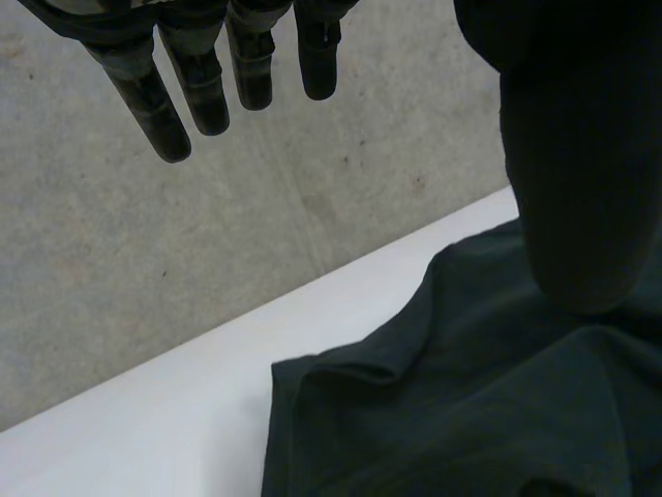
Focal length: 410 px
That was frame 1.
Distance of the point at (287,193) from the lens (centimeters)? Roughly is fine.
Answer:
60
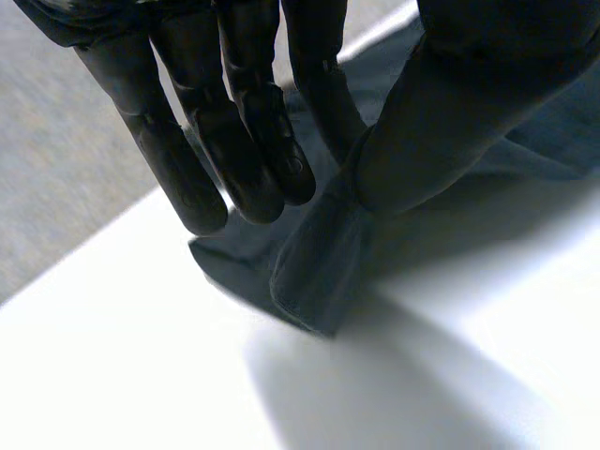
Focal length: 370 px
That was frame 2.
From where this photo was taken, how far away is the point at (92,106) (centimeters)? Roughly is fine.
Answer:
59
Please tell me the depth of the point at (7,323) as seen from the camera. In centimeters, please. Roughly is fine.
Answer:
56
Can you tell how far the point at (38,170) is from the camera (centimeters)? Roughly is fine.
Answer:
58
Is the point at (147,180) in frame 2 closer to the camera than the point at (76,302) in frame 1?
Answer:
No.
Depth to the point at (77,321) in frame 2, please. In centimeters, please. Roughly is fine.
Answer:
50
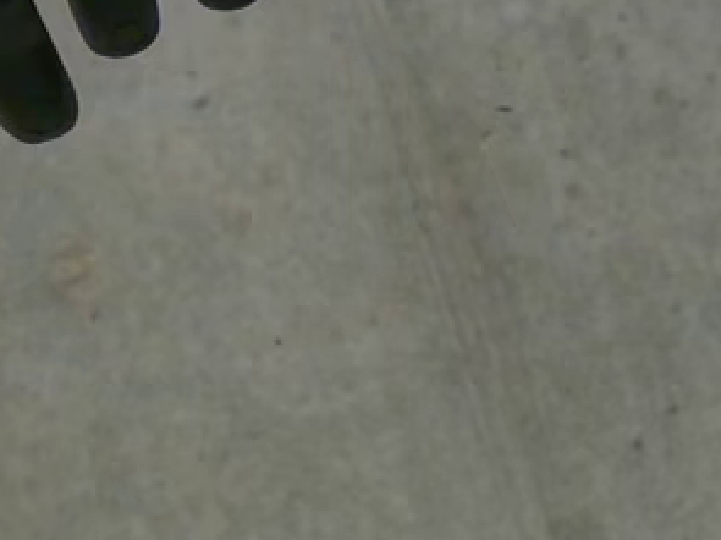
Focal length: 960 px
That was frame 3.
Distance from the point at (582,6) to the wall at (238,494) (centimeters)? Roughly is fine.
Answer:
44
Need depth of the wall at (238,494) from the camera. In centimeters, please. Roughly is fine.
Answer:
66
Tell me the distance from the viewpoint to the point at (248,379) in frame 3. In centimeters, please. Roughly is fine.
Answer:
67
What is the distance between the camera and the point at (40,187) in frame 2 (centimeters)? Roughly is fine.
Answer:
59
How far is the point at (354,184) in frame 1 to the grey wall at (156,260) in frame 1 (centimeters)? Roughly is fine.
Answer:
31
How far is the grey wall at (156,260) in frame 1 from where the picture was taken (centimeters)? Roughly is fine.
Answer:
54
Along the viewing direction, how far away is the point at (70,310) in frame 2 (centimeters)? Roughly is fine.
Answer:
52
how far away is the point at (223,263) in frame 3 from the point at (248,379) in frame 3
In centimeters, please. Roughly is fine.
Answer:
8
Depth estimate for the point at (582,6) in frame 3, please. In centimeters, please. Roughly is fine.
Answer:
73
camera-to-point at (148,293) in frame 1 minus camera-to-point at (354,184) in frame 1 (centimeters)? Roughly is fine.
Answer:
-10
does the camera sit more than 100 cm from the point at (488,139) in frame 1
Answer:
No.
